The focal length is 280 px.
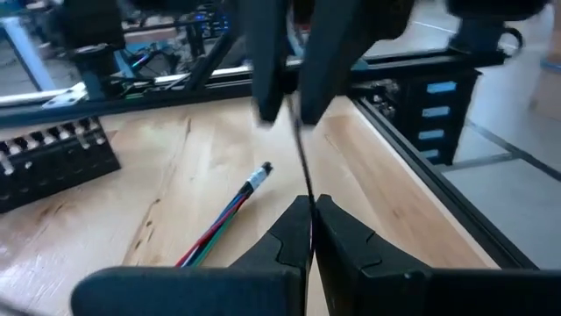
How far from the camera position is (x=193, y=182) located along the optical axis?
10.41 inches

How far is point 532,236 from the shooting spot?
3.839 ft

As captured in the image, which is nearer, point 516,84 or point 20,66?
point 516,84

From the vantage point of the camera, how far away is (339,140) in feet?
1.00

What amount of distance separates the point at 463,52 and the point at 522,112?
2.18m

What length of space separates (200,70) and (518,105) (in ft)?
8.63

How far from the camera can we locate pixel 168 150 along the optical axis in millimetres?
319

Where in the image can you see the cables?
(223, 219)

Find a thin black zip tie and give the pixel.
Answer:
[303, 162]

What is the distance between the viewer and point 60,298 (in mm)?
174

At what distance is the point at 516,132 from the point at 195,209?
2306 mm

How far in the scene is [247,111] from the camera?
0.40 meters

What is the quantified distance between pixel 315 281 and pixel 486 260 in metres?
0.10

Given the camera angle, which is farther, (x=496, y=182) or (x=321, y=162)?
(x=496, y=182)

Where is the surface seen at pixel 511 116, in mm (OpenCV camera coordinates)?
(1658, -320, 2033)

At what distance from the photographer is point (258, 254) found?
2.47 inches

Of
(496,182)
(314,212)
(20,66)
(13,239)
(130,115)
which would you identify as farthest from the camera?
(20,66)

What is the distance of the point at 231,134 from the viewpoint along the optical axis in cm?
33.9

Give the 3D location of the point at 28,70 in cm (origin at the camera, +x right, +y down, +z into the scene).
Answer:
(-257.0, -90.8, 284.4)
